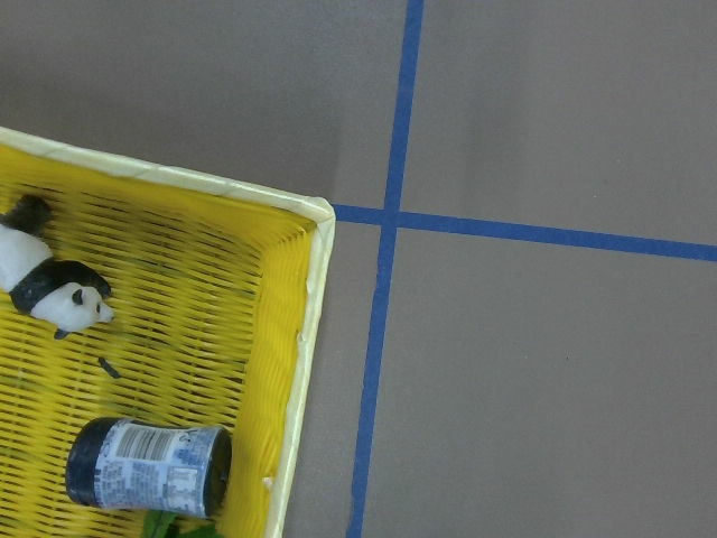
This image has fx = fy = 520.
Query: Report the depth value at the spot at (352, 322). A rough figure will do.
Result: 33cm.
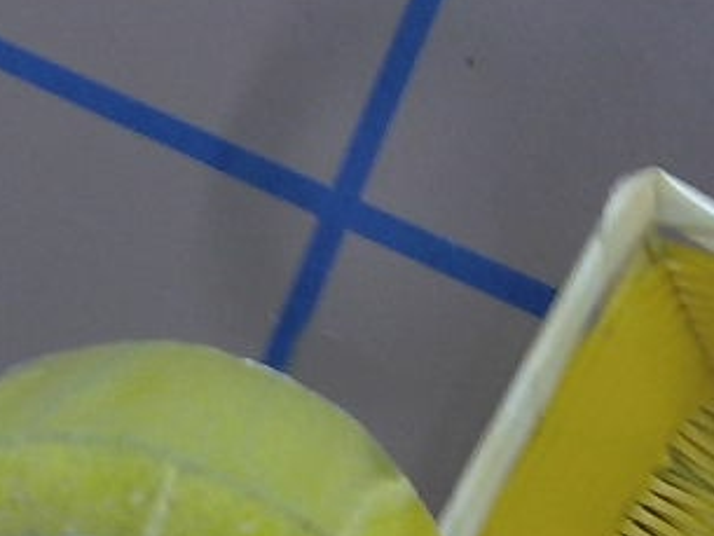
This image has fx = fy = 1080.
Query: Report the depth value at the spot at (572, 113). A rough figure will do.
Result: 32cm.
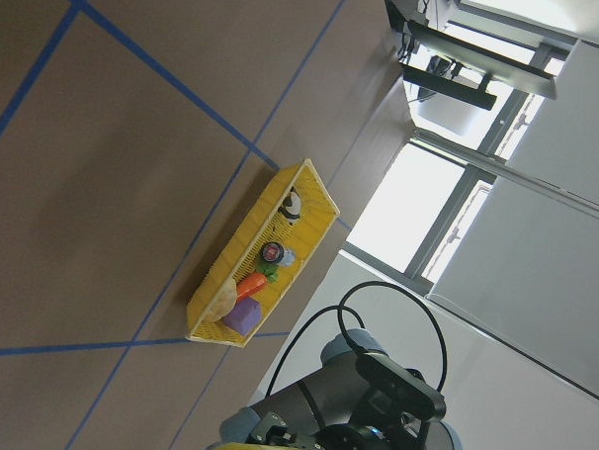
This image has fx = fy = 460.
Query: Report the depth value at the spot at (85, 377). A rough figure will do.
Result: 72cm.
